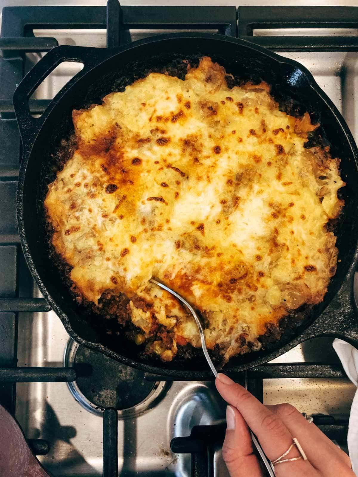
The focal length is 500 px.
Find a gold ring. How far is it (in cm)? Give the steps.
Location: (288, 450)
Edge pixels: (272, 464), (301, 447)
Size in pixels = √((301 − 272)² + (464 − 447)²) = 34 px
Physical size ≈ 2.4 cm
Depth = focal length × physical size / size in pixels = 500 × 2.4 / 34 = 35.3 cm
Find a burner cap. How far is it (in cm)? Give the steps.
Location: (109, 383)
Edge pixels: (64, 361), (152, 402)
Size in pixels = √((152 − 64)² + (402 − 361)²) = 97 px
Physical size ≈ 9.0 cm
Depth = focal length × physical size / size in pixels = 500 × 9.0 / 97 = 46.4 cm
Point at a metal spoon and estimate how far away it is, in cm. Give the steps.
Location: (197, 321)
Edge pixels: (152, 278), (217, 376)
Size in pixels = √((217 − 152)² + (376 − 278)²) = 118 px
Physical size ≈ 9.2 cm
Depth = focal length × physical size / size in pixels = 500 × 9.2 / 118 = 39.0 cm
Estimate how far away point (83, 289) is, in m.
0.404
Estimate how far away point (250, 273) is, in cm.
39.7
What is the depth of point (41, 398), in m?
0.472
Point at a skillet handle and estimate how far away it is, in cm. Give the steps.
Location: (39, 77)
Edge pixels: (18, 124), (82, 46)
Size in pixels = √((82 − 18)² + (124 − 46)²) = 101 px
Physical size ≈ 8.1 cm
Depth = focal length × physical size / size in pixels = 500 × 8.1 / 101 = 40.1 cm
